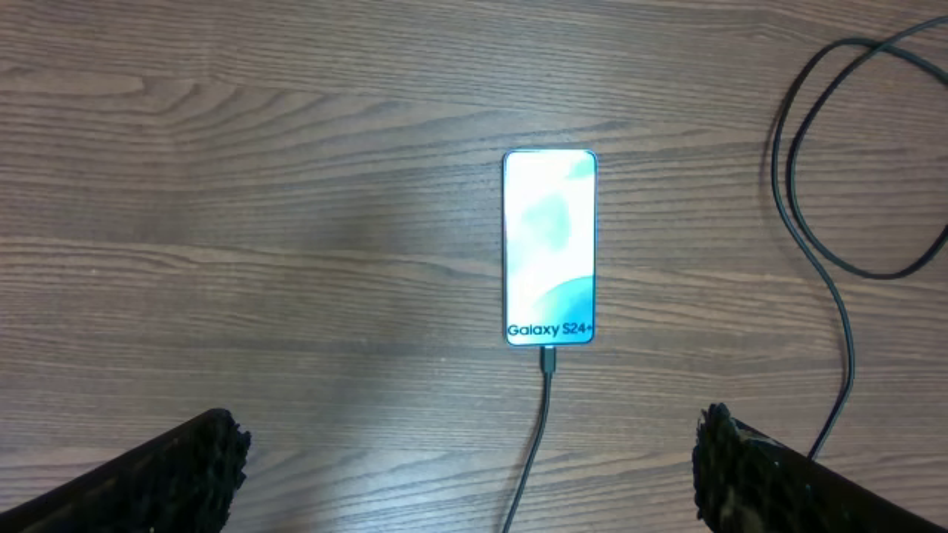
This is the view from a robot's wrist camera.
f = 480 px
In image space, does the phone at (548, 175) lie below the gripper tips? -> no
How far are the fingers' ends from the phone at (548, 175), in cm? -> 31.4 centimeters
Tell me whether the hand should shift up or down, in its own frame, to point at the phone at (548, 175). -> down
